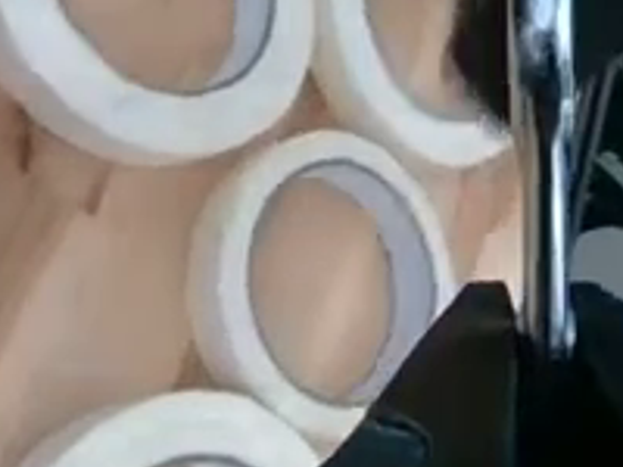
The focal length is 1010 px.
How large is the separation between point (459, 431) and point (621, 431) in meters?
0.012

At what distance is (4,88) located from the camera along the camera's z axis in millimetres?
285

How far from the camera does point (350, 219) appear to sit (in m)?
0.359

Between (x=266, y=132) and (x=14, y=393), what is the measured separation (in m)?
0.114

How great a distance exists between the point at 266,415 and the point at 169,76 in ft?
0.353

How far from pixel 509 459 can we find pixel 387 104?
0.966ft

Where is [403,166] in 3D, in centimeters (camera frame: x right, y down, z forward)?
(3.4, -2.5, 36.9)

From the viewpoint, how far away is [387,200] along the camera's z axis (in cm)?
35.8

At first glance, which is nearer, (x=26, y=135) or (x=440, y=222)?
(x=26, y=135)

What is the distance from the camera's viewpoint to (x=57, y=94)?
0.276 metres

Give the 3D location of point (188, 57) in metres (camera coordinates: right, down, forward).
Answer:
(-0.038, -0.056, 0.324)

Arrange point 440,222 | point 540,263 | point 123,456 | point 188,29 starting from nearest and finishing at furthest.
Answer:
point 540,263, point 123,456, point 188,29, point 440,222

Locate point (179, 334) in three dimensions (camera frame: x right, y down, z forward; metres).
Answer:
(-0.038, 0.030, 0.311)

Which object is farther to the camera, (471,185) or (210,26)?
(471,185)

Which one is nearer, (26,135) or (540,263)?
(540,263)

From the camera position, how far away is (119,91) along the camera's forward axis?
0.286m

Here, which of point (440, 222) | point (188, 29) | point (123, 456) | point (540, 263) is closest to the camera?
point (540, 263)

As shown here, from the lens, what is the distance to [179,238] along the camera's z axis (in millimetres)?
315

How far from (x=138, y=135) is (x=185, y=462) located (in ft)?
0.301

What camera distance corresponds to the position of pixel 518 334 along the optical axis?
90 millimetres

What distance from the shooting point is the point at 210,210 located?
1.036 feet

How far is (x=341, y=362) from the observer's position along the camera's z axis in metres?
0.349

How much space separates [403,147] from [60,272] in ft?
0.428
